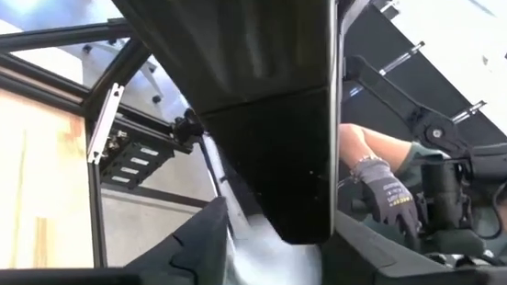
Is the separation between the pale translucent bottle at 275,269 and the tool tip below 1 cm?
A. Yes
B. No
B.
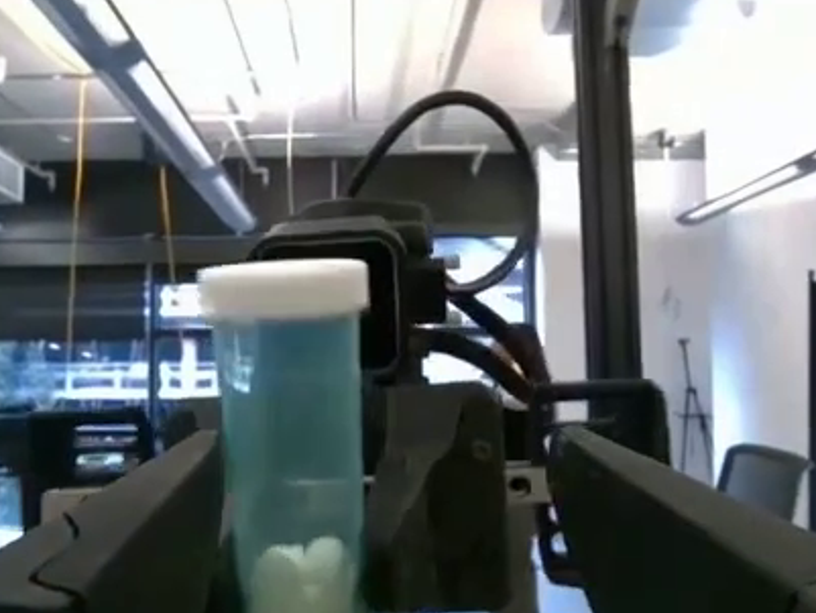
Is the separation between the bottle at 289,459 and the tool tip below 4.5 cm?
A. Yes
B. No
A.
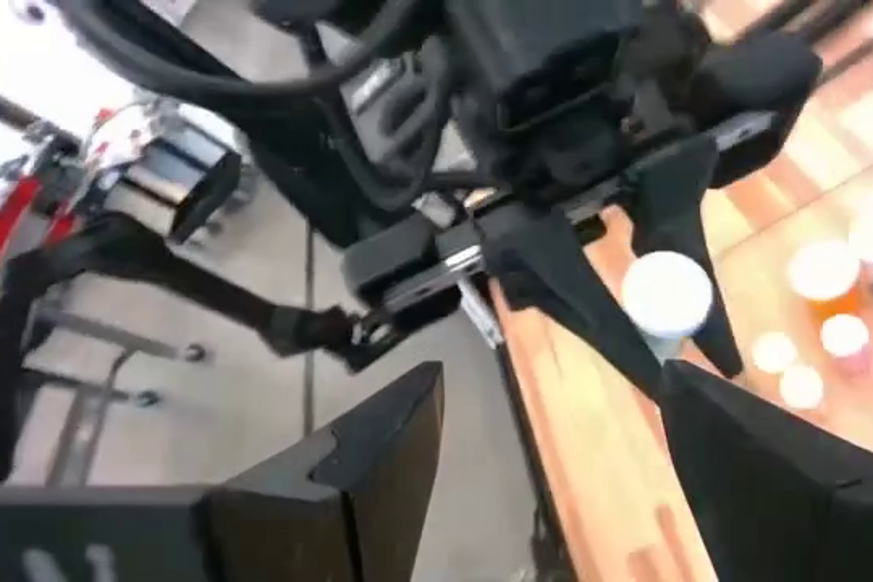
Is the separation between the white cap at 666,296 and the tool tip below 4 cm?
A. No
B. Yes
A.
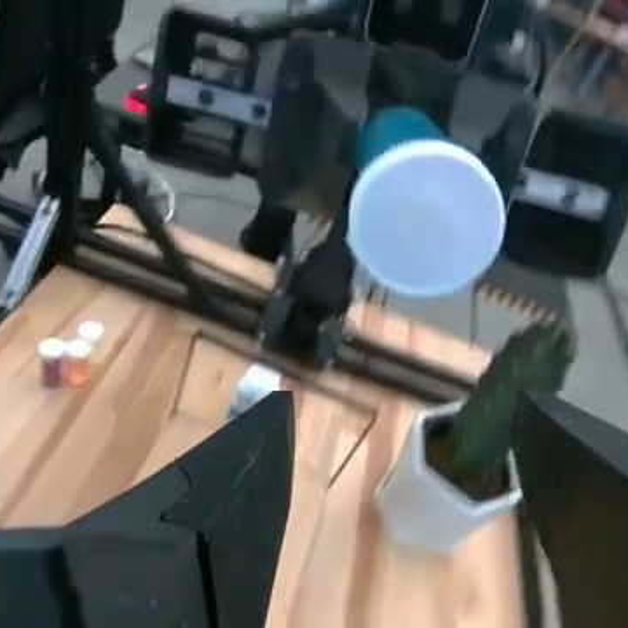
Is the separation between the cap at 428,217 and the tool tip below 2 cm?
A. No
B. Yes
A.
